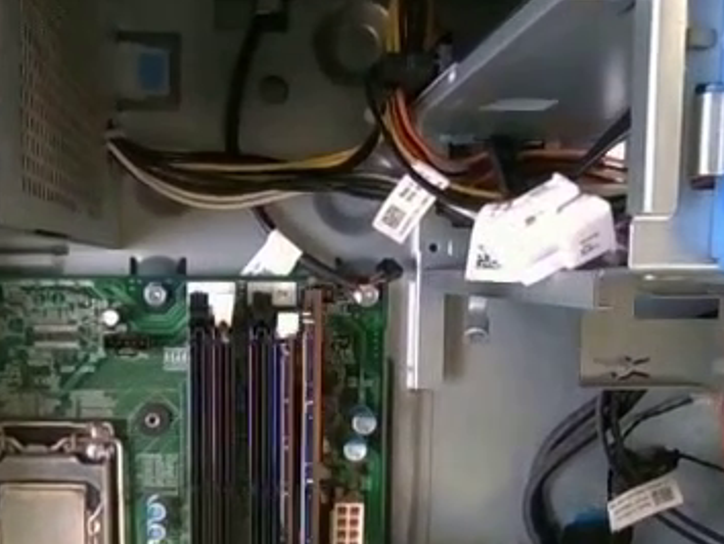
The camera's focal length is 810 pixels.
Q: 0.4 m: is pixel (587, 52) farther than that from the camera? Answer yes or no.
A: No
